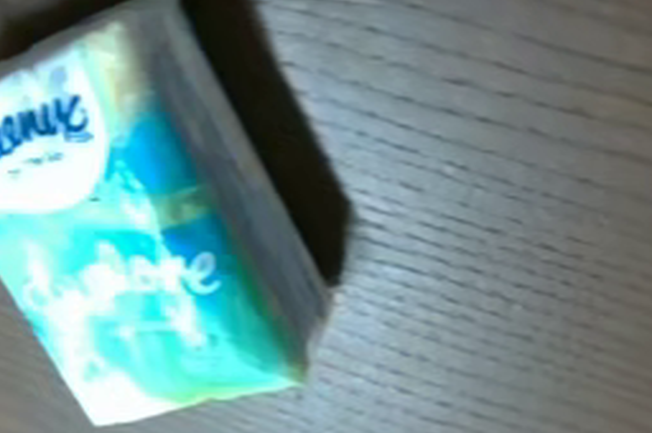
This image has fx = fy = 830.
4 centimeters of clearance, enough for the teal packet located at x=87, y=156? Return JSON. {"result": false}
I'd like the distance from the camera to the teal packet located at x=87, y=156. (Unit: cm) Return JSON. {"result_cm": 13.5}
